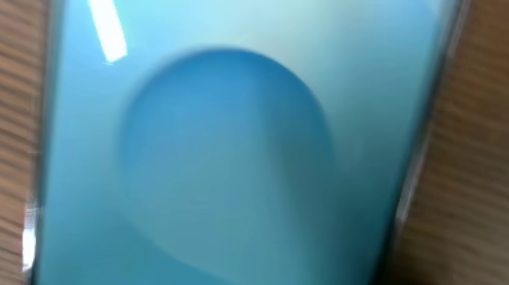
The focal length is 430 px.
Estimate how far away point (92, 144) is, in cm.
8.9
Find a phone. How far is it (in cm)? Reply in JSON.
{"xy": [247, 53], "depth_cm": 8.3}
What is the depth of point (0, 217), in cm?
9.5
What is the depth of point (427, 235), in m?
0.094
